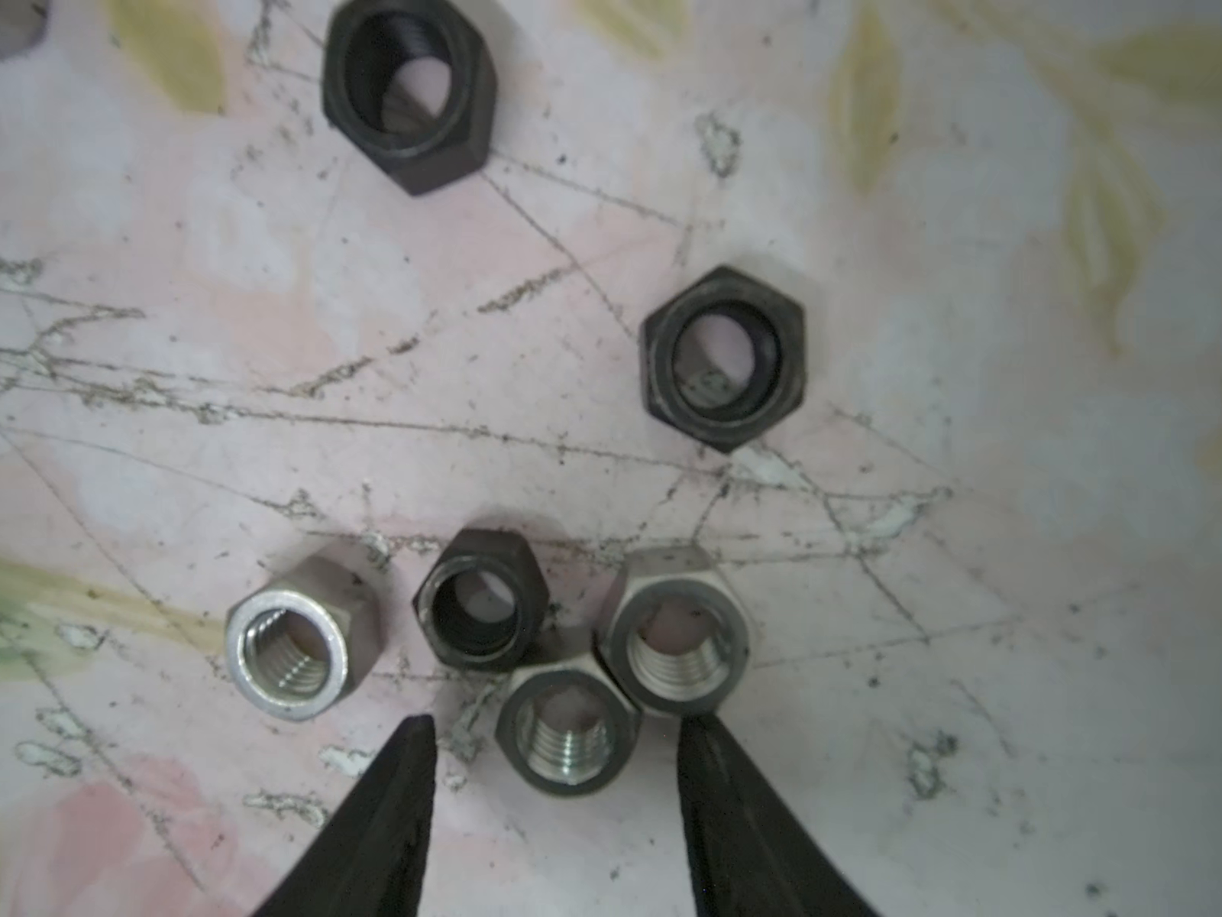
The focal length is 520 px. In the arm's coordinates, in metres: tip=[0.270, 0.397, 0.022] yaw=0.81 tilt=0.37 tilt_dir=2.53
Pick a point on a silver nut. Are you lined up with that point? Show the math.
Silver nut: pixel (567, 733)
Spot straight below the gripper: (555, 746)
Error right in the picture: about 0.002 m
Error up in the picture: about 0.001 m
Picture right, in the arm's axes = (cos(yaw), sin(yaw)) = (cos(0.81), sin(0.81)) = (0.689, 0.724)
Picture up, in the arm's axes = (-sin(yaw), cos(yaw)) = (-0.724, 0.689)
Move = error right * picture right + error up * picture up = 0.002 * (0.689, 0.724) + 0.001 * (-0.724, 0.689) = (0.001, 0.002) m
Goal = tip + move = (0.270, 0.397) + (0.001, 0.002) = (0.271, 0.399) m
Distance to move = sqrt(0.001^2 + 0.002^2) = 0.002 m
Lined up (within 0.02 m)? 0.002 < 0.02, so yes
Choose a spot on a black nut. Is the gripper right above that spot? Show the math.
Black nut: pixel (480, 603)
Spot straight below the gripper: (555, 746)
Error right in the picture: about -0.014 m
Error up in the picture: about 0.024 m
Picture right, in the arm's axes = (cos(yaw), sin(yaw)) = (cos(0.81), sin(0.81)) = (0.689, 0.724)
Picture up, in the arm's axes = (-sin(yaw), cos(yaw)) = (-0.724, 0.689)
Move = error right * picture right + error up * picture up = -0.014 * (0.689, 0.724) + 0.024 * (-0.724, 0.689) = (-0.027, 0.006) m
Goal = tip + move = (0.270, 0.397) + (-0.027, 0.006) = (0.243, 0.403) m
Distance to move = sqrt((-0.027)^2 + 0.006^2) = 0.028 m
Lined up (within 0.02 m)? 0.028 >= 0.02, so no
